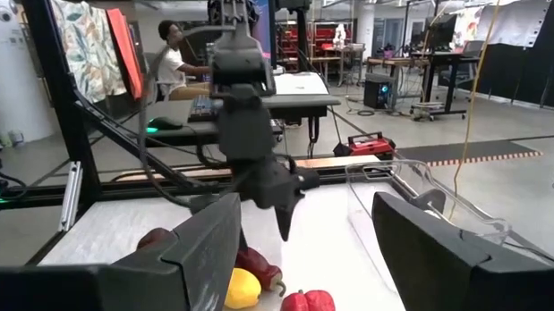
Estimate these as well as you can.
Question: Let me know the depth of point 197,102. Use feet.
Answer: 4.8

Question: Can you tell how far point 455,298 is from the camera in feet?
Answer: 0.2

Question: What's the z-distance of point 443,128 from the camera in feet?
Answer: 14.1

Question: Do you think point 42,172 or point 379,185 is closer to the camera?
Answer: point 379,185

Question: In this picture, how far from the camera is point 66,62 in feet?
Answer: 2.0

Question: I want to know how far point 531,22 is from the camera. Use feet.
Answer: 15.4

